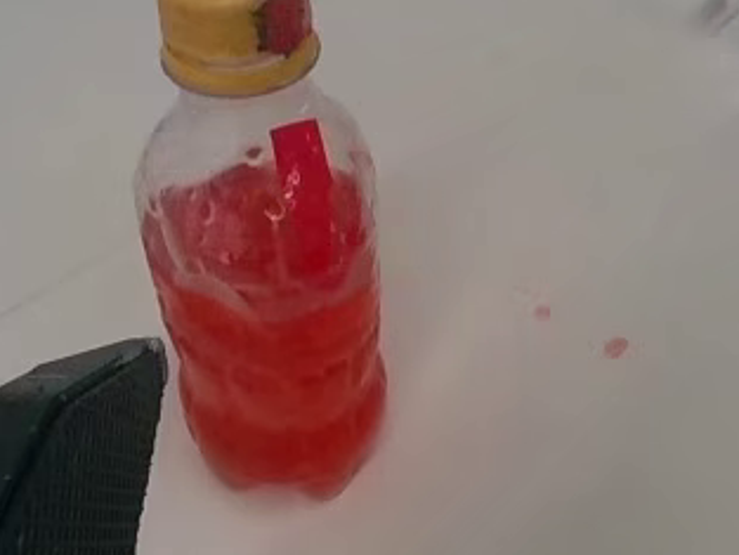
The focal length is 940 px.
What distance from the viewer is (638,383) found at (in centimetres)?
29.3

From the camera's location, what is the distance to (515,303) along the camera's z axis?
1.043ft

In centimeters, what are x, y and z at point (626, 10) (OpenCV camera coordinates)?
(12.1, -12.5, 43.3)

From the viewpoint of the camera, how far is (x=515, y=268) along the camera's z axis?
329 millimetres

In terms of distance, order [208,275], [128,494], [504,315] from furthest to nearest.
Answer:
[504,315], [208,275], [128,494]

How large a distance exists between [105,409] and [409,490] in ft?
0.64

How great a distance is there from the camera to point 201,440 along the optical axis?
0.27 meters

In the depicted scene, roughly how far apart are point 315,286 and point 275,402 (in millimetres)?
42

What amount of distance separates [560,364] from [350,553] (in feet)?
0.30

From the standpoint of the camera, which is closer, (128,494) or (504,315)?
(128,494)

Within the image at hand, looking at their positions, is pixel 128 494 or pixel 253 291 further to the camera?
pixel 253 291

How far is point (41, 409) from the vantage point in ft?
0.25

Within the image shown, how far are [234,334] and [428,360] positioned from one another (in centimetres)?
9.5

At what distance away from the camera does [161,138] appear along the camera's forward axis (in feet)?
0.69

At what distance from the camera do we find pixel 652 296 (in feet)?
1.04

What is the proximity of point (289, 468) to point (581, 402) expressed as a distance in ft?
0.31

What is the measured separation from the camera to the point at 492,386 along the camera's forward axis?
29.5 cm

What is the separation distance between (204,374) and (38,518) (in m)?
0.17

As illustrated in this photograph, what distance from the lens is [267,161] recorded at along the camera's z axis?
202 millimetres

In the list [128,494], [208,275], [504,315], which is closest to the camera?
[128,494]

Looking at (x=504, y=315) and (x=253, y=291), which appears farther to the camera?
(x=504, y=315)

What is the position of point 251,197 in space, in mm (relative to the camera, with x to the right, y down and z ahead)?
(-26, -17, 204)

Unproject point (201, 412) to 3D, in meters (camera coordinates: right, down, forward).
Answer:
(-0.046, 0.037, 0.256)
